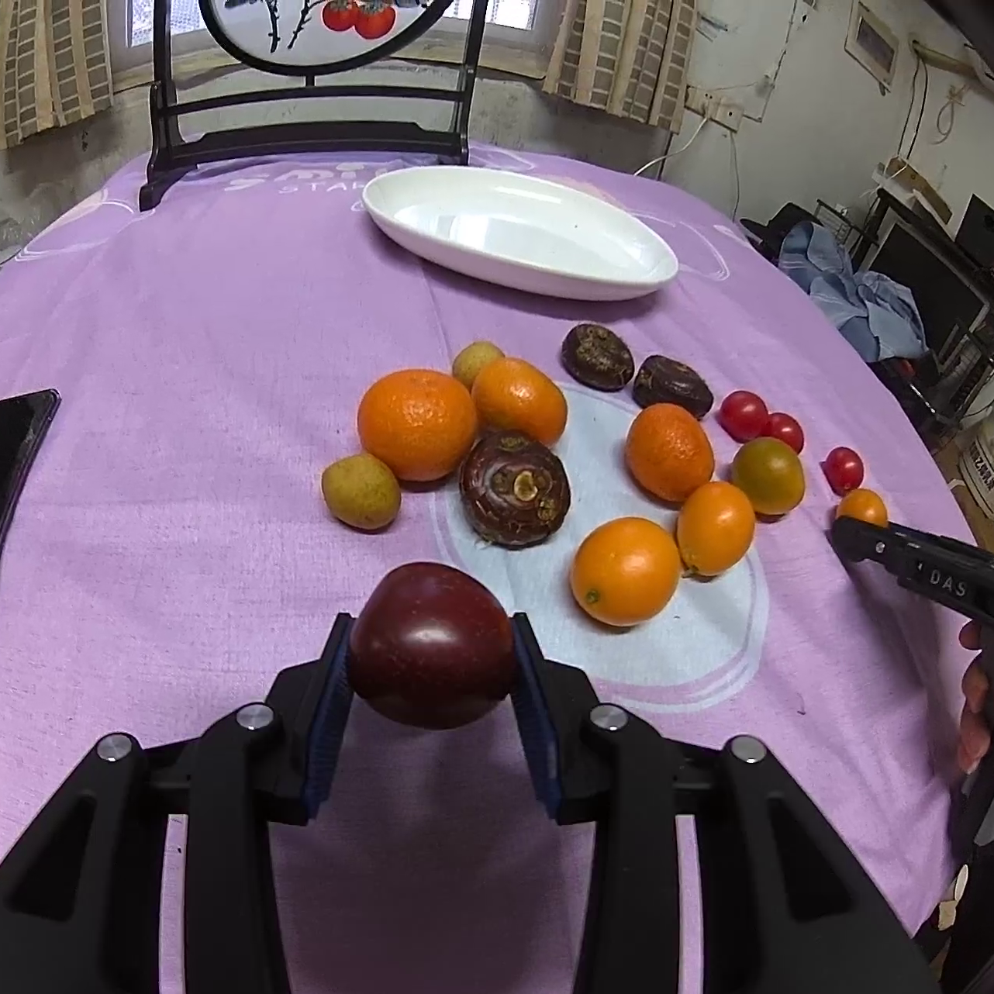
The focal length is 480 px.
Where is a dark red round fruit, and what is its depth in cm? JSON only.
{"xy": [429, 660], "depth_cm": 9.6}
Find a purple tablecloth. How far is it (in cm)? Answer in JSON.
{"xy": [189, 404], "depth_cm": 20.0}
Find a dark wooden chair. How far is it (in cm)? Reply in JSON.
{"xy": [313, 148], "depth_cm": 41.3}
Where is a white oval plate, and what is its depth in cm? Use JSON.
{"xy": [519, 233], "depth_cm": 34.9}
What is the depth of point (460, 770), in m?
0.129
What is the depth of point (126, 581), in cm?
14.9
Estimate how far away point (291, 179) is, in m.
0.390
